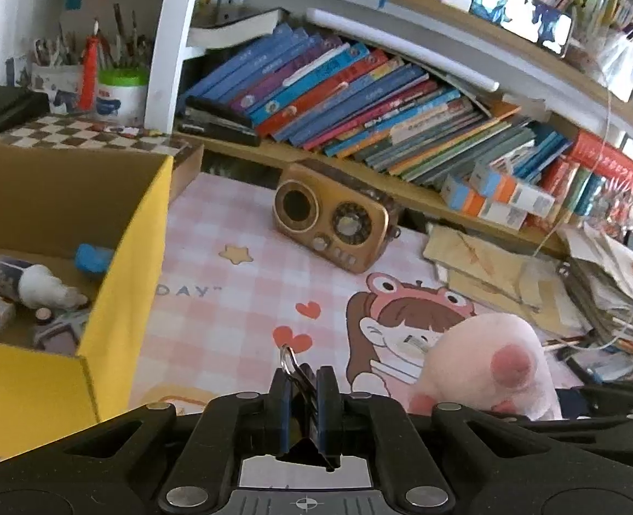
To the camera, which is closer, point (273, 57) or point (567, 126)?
point (273, 57)

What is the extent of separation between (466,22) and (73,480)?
0.590 m

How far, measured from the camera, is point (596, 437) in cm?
11.9

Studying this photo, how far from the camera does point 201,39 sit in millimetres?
502

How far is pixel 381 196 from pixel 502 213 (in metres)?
0.303

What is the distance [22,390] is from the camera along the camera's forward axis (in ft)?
0.445

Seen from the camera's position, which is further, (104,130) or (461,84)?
(461,84)

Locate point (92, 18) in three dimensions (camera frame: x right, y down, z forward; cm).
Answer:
(-47.8, -52.7, 68.0)

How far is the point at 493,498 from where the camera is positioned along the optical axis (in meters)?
0.054

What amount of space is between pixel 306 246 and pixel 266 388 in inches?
8.07

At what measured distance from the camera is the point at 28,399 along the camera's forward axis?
13.9 centimetres

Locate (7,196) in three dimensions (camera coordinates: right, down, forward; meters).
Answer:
(-0.273, -0.058, 0.286)

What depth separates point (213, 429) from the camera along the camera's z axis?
78 mm

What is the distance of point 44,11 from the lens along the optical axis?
0.606 metres

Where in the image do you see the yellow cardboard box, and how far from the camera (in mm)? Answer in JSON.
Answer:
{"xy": [110, 327], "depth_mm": 176}

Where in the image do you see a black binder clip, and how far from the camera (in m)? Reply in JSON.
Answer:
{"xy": [301, 414], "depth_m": 0.111}

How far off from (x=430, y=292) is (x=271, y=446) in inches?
15.83

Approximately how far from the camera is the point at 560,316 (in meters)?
0.503

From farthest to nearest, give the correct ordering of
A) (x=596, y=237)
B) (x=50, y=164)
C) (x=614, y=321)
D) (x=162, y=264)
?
(x=596, y=237)
(x=614, y=321)
(x=162, y=264)
(x=50, y=164)

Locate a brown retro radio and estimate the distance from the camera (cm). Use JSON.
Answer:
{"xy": [332, 223], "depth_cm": 43.6}
